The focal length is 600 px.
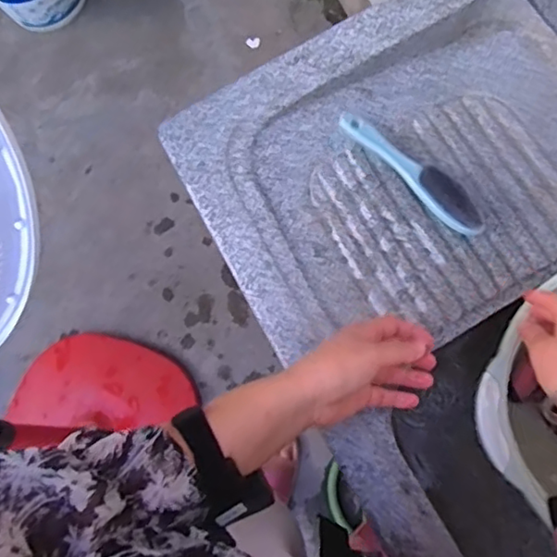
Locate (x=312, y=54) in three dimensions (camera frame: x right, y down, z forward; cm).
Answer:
(3.7, -24.0, 61.3)

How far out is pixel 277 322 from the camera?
568 mm

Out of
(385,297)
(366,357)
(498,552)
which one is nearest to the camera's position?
(366,357)

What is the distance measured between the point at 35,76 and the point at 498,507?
145.1 cm

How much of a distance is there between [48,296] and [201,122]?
3.223ft

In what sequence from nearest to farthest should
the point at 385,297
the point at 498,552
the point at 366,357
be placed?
the point at 366,357 < the point at 385,297 < the point at 498,552

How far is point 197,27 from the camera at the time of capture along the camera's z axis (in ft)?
4.962

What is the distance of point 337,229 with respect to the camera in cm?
59.6

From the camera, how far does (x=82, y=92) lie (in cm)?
152.6

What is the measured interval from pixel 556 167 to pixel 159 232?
101.3cm

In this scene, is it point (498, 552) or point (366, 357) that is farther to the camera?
point (498, 552)

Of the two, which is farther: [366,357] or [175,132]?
[175,132]

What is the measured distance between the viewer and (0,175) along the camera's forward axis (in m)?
0.572

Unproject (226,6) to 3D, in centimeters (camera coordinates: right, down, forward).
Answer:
(-13.4, -71.7, 151.1)

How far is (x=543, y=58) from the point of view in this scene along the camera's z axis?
64.8 cm

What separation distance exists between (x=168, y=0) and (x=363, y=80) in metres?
1.105

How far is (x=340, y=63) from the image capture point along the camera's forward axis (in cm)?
61.3

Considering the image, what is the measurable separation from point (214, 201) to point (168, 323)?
2.773ft

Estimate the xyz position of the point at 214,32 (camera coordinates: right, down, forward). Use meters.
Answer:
(-0.163, -0.640, 1.497)

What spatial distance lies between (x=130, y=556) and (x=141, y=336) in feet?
3.584

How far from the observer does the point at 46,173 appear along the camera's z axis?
1.488 meters

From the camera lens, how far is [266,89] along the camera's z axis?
0.614 meters
